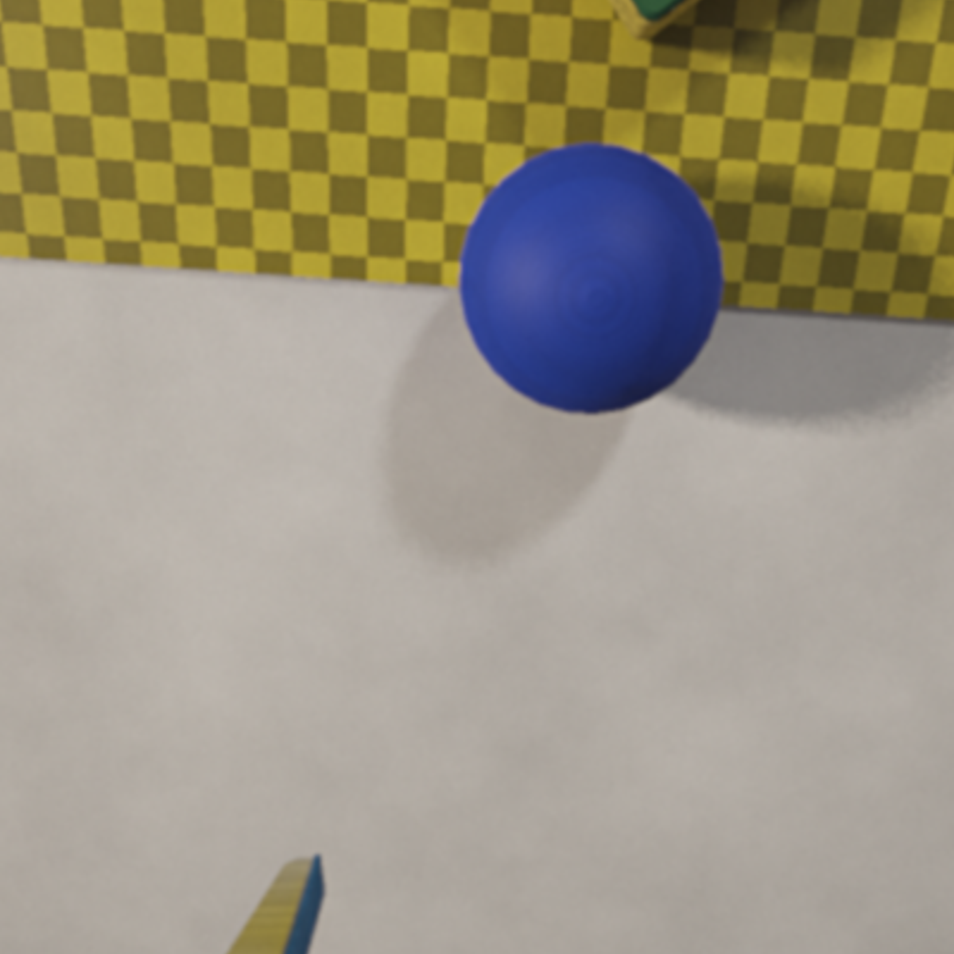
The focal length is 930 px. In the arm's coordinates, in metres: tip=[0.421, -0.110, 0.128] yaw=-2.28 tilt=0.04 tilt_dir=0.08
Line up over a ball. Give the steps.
Ball: pixel (590, 280)
Going straight down, the gripper lands at: (609, 488)
Error right in the image ≈ -0.008 m
Error up in the image ≈ 0.059 m
Image right, in the arm's axes = (cos(yaw), sin(yaw)) = (cos(-2.28), sin(-2.28)) = (-0.651, -0.759)
Image up, in the arm's axes = (-sin(yaw), cos(yaw)) = (0.759, -0.651)
Move = error right × image right + error up × image up = -0.008 × (-0.651, -0.759) + 0.059 × (0.759, -0.651) = (0.050, -0.032) m
Goal = tip + move = (0.421, -0.110) + (0.050, -0.032) = (0.471, -0.142) m
Distance to move = √(0.050² + (-0.032)²) = 0.059 m
Already lined up (within 0.02 m)? 0.059 ≥ 0.02, so no
